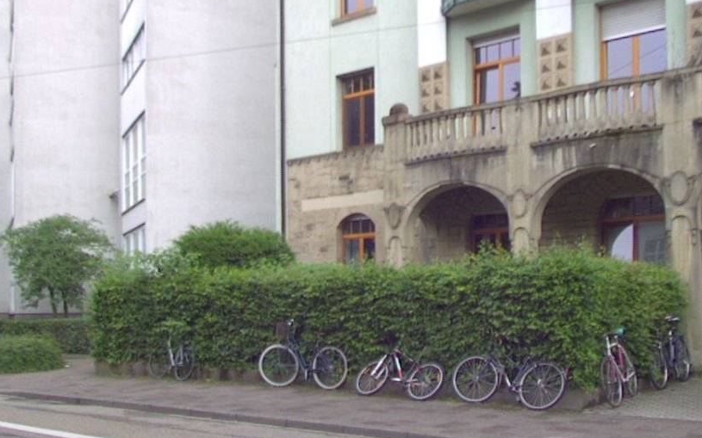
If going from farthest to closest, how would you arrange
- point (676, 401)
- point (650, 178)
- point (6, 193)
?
1. point (6, 193)
2. point (650, 178)
3. point (676, 401)

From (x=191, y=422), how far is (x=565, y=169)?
8312 mm

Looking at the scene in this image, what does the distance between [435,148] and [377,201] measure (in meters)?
3.85

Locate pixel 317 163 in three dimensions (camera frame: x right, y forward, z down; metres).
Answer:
(-0.88, 23.04, -1.42)

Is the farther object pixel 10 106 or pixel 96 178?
pixel 10 106

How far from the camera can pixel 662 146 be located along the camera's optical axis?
1497 centimetres

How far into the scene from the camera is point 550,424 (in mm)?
10385

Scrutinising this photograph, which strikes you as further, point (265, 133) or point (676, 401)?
point (265, 133)

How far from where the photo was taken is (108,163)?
34849 millimetres

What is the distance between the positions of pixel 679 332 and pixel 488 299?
13.1ft

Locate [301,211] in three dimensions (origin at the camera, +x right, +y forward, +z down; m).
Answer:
(-1.32, 23.31, -0.19)

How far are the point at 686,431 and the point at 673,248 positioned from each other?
7.24m

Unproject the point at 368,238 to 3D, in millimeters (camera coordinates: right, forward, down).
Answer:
(437, 22015, 518)

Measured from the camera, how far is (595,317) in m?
11.5

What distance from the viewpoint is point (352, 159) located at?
73.0 feet

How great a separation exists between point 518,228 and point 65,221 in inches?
763

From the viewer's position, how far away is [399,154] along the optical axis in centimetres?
1872

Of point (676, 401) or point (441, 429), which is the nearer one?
point (441, 429)

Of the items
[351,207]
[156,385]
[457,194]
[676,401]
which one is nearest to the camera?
[676,401]

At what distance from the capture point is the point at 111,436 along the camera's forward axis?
10187 millimetres

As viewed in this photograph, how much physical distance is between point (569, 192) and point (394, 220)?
3697 mm

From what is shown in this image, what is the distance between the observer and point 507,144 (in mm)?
16918

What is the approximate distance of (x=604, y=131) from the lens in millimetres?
15588
